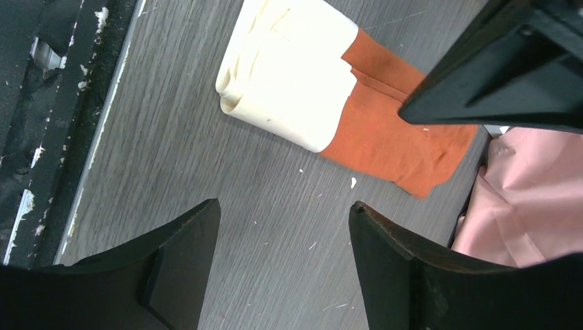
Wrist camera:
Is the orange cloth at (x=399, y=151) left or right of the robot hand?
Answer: right
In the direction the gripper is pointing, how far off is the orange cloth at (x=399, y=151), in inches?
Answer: 3.5
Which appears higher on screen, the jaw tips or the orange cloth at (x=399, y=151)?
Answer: the orange cloth at (x=399, y=151)
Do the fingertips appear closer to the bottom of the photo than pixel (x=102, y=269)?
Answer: no
